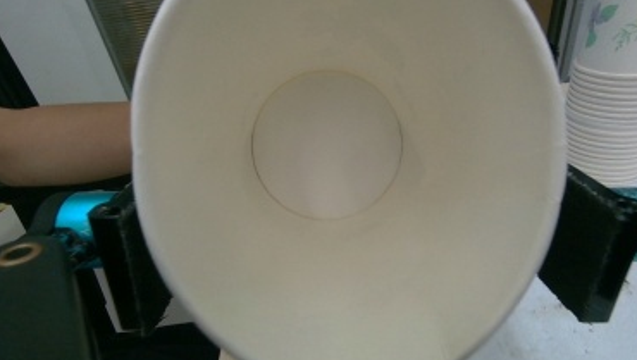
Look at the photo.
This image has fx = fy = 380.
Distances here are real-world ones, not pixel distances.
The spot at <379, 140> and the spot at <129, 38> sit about 237.3 centimeters from each other.
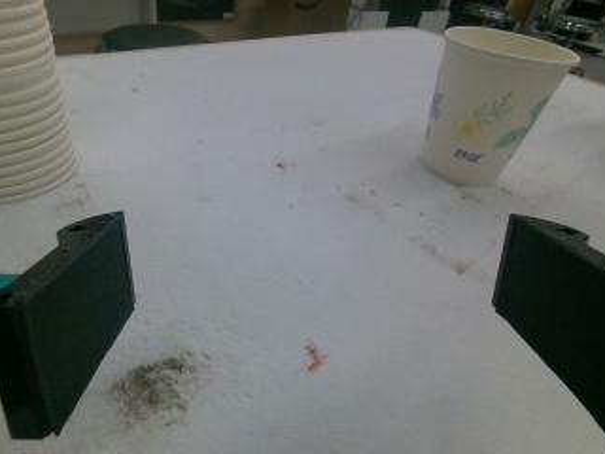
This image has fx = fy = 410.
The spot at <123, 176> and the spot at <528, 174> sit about 26.8 centimeters from each other.
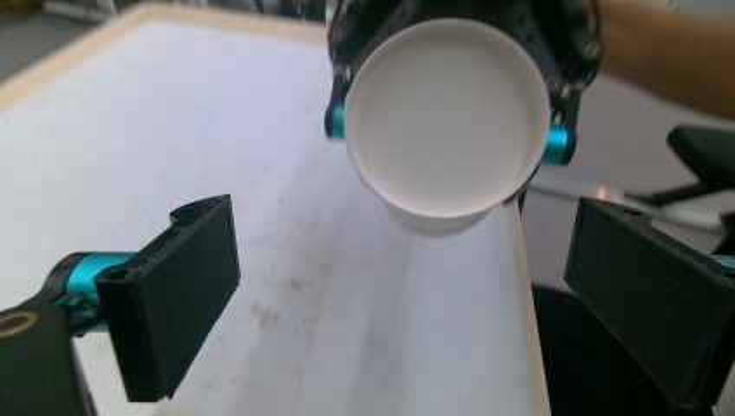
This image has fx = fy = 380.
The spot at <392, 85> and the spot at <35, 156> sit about 37.3 centimeters from each other.
